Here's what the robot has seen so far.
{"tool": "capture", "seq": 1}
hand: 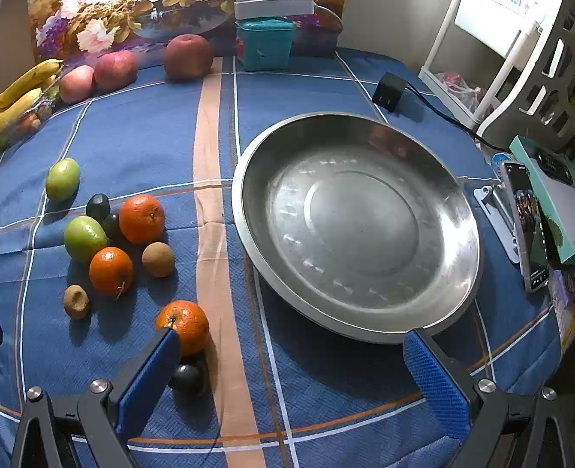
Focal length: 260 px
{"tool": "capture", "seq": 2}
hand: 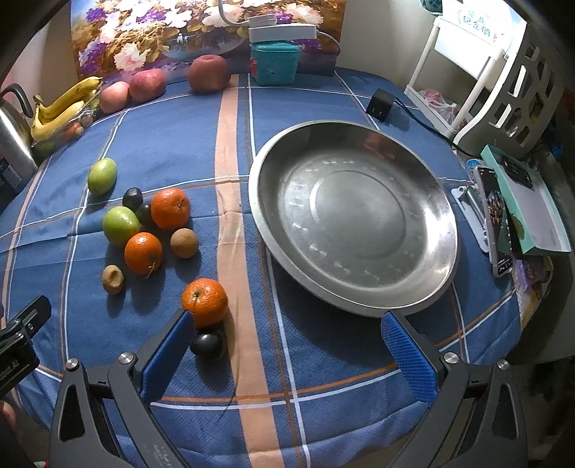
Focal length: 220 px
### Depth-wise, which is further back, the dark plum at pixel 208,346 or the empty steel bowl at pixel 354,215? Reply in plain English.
The empty steel bowl is farther.

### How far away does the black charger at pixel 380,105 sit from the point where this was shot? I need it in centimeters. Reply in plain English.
Roughly 29.1 cm from the viewpoint.

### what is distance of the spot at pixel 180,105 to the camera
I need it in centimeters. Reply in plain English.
27.8 cm or so.

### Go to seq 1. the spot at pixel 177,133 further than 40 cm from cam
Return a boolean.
false

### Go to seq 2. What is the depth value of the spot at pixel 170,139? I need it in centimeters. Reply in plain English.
24.2 cm or so.

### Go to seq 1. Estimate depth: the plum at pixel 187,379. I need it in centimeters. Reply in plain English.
The plum at pixel 187,379 sits about 13.6 cm away.

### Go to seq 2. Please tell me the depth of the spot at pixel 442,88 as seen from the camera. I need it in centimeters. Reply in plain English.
43.5 cm.

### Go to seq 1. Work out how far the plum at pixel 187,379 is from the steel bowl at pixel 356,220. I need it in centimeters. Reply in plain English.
My estimate is 18.8 cm.

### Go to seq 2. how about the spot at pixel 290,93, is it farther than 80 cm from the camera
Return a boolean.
false

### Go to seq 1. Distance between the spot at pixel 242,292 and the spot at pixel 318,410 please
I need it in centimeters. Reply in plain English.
Around 10.1 cm.

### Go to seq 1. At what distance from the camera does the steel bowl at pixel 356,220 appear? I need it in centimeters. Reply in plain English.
23.4 cm.

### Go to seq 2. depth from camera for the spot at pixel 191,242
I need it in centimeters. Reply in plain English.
It's about 17.5 cm away.

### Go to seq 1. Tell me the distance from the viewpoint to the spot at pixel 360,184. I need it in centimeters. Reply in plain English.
I'd estimate 25.7 cm.

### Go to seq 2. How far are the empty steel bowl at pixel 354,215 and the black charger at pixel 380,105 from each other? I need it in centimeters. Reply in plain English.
23.3 cm or so.

